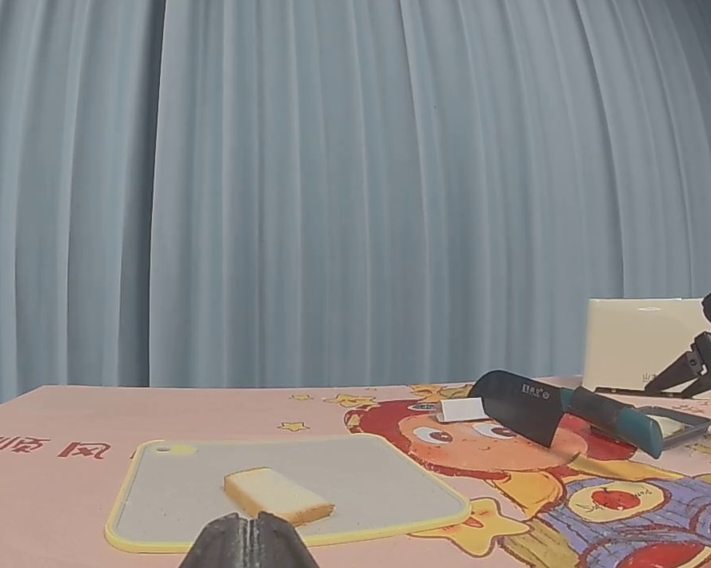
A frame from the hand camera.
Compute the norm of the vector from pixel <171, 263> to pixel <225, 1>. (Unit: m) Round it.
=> 0.90m
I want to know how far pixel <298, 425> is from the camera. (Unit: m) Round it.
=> 0.50m
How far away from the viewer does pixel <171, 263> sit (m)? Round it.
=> 1.12m
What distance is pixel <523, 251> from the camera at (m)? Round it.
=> 1.41m
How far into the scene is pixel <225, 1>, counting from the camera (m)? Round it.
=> 1.20m
